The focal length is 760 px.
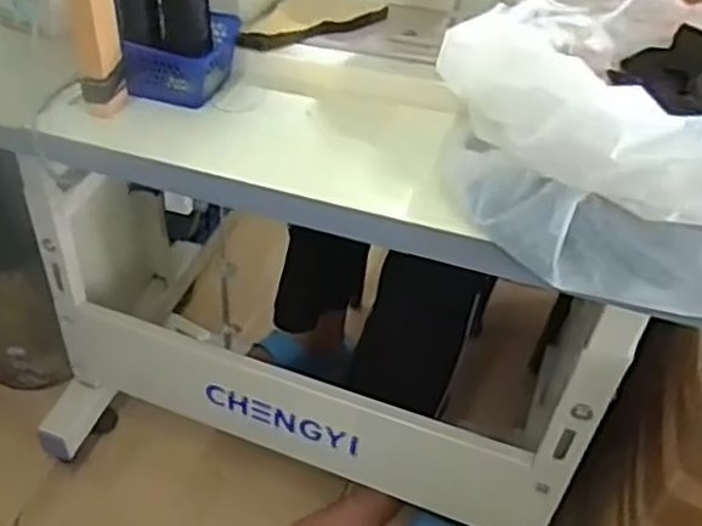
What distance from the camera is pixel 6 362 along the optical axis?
1335 mm

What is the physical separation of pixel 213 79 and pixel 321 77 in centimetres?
11.7

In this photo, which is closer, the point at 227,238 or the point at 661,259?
the point at 661,259

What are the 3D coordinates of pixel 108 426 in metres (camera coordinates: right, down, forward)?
(-0.456, 0.310, 1.367)

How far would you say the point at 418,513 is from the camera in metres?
1.295

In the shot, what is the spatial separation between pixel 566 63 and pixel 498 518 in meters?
0.709

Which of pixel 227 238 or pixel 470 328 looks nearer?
pixel 470 328

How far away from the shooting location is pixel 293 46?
2.883 ft

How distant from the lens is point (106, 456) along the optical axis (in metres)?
1.343

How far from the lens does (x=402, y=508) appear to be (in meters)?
1.302

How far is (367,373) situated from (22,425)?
0.925m

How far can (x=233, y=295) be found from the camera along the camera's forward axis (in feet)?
5.294

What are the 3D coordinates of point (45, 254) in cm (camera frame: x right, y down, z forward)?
(-46.9, -1.5, 111.2)

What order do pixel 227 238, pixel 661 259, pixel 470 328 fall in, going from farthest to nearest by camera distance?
pixel 227 238 → pixel 470 328 → pixel 661 259

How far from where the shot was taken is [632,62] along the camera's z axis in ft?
2.949

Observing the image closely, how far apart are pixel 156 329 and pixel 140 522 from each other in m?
0.352

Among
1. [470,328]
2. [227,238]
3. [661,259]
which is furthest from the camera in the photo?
[227,238]

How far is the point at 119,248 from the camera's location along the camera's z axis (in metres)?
1.352

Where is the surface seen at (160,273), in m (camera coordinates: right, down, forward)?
(-0.386, 0.022, 1.506)

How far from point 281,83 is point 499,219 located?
1.009 feet

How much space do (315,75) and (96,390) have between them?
74.8 centimetres

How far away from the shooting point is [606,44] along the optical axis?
899 mm
